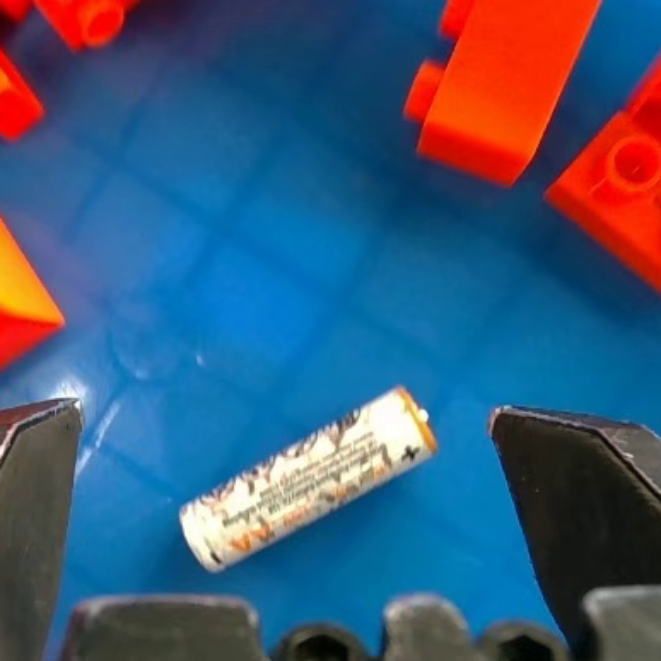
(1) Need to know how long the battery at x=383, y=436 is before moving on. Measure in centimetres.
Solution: 5.1
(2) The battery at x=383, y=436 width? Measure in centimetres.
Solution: 1.5
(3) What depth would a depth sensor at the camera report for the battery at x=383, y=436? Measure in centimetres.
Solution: 12.5
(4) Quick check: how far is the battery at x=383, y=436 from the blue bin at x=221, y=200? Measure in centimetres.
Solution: 5.9
